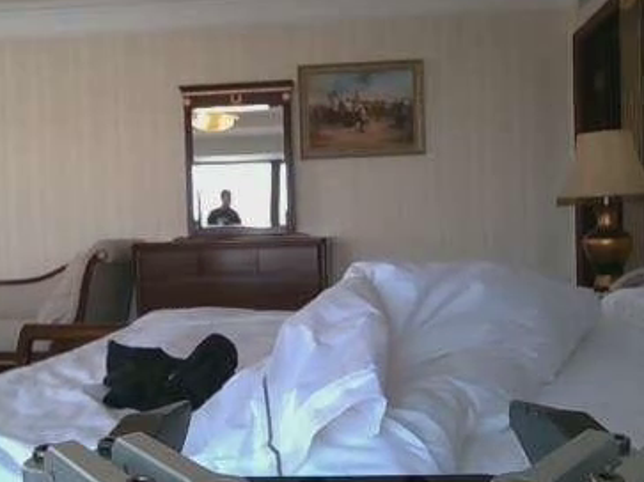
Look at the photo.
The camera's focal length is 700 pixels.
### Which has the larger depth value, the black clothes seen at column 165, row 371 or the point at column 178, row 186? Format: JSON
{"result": "point at column 178, row 186"}

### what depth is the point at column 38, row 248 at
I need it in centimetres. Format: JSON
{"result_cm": 468.2}

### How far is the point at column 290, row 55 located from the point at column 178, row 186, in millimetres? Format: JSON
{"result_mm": 1124}

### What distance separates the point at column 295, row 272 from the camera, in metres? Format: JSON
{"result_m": 4.068}

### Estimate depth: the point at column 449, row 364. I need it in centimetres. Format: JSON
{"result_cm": 121.0}

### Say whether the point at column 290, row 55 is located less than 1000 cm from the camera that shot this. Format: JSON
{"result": true}

